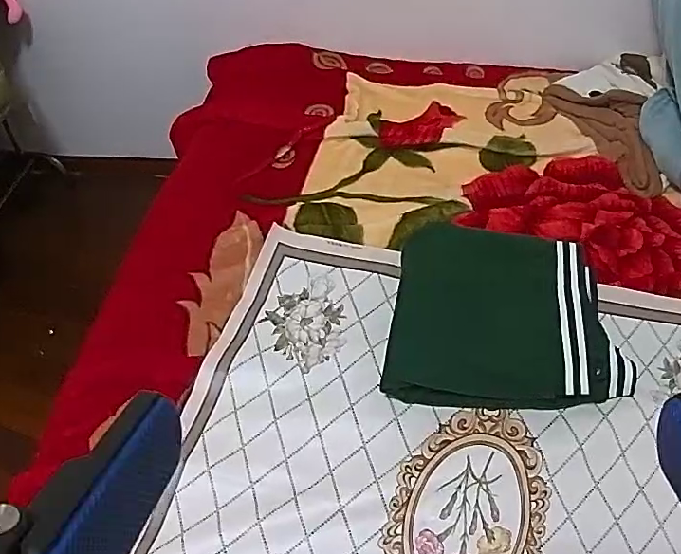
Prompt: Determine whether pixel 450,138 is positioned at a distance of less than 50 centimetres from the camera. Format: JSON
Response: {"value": false}

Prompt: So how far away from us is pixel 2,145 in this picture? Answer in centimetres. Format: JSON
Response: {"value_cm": 186.7}

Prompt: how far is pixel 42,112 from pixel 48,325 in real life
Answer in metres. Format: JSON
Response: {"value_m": 0.776}

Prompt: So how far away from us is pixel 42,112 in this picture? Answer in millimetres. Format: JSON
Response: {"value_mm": 1791}

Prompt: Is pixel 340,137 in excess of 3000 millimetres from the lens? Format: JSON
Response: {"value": false}

